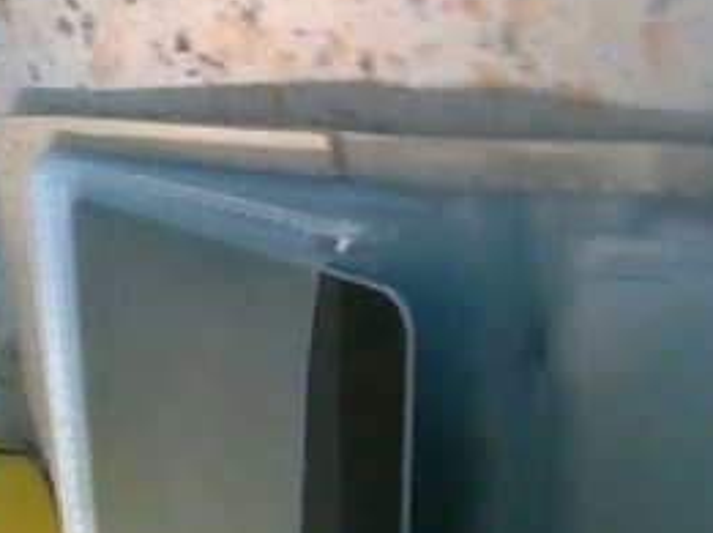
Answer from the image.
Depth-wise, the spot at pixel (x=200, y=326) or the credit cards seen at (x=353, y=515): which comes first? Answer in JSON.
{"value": "credit cards seen at (x=353, y=515)"}

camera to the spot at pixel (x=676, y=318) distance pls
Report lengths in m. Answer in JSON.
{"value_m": 0.078}

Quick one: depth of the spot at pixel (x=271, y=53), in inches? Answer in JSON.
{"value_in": 4.0}

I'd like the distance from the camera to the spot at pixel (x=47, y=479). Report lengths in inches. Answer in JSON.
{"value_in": 5.6}

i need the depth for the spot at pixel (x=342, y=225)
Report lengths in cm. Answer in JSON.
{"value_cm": 9.6}

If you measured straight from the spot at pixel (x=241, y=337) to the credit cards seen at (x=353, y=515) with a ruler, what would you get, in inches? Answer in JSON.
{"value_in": 1.0}

